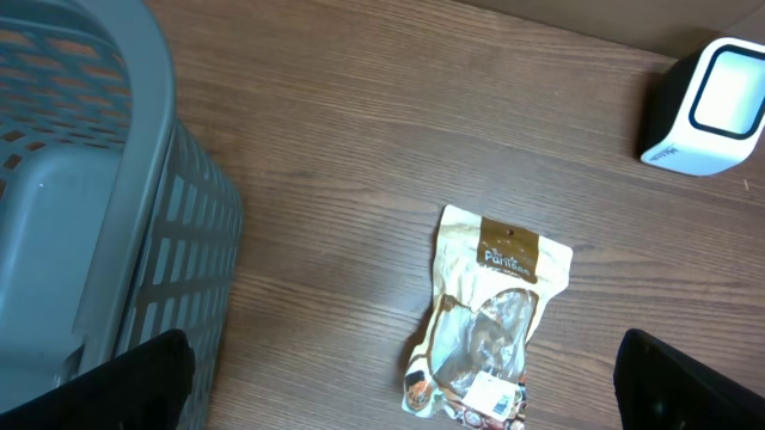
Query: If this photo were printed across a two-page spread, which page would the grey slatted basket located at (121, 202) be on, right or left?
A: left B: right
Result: A
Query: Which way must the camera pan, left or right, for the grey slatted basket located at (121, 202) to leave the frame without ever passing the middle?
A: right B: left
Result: A
